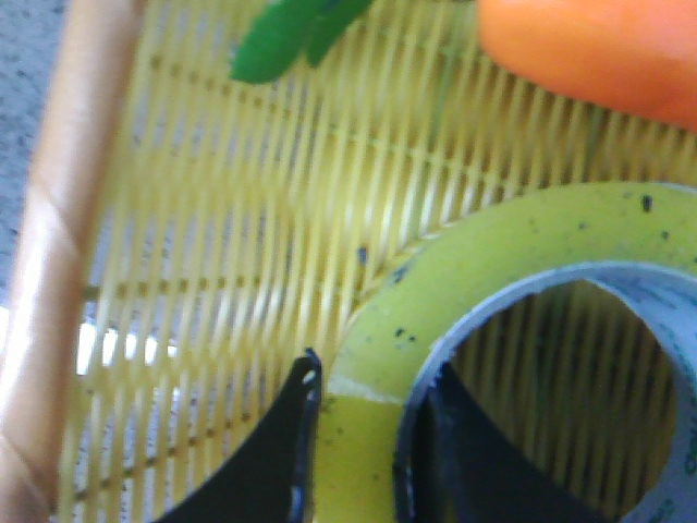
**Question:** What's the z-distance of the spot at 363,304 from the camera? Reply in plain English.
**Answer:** The camera sees the spot at 363,304 at a depth of 10.5 centimetres.

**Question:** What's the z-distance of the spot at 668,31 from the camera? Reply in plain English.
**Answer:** The camera sees the spot at 668,31 at a depth of 12.6 centimetres.

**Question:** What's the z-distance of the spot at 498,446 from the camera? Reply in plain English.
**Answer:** The camera sees the spot at 498,446 at a depth of 7.9 centimetres.

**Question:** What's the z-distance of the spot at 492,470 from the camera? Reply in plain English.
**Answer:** The camera sees the spot at 492,470 at a depth of 7.3 centimetres.

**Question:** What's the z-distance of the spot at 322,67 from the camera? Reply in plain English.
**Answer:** The camera sees the spot at 322,67 at a depth of 15.7 centimetres.

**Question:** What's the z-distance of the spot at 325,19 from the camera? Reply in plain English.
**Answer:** The camera sees the spot at 325,19 at a depth of 13.9 centimetres.

